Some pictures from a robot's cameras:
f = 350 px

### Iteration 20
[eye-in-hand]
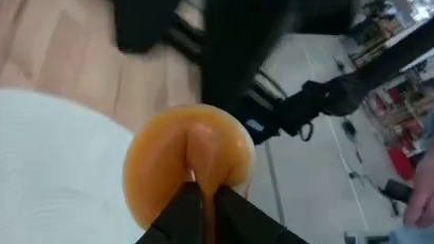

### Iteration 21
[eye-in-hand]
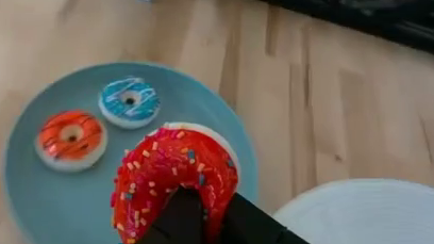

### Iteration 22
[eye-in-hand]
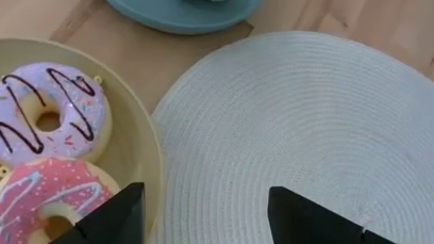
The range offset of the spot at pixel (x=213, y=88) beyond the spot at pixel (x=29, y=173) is 4.9 inches.
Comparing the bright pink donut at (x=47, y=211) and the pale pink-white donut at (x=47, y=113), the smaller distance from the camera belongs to the bright pink donut.
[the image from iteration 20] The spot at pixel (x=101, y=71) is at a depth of 16.5 inches.
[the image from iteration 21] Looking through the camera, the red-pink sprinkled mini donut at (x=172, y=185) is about 3.7 inches away.
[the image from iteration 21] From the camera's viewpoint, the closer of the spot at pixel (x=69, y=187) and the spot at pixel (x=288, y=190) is the spot at pixel (x=69, y=187).
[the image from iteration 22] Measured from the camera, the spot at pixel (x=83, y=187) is 7.5 inches away.
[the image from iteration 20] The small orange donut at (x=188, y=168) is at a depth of 4.3 inches.
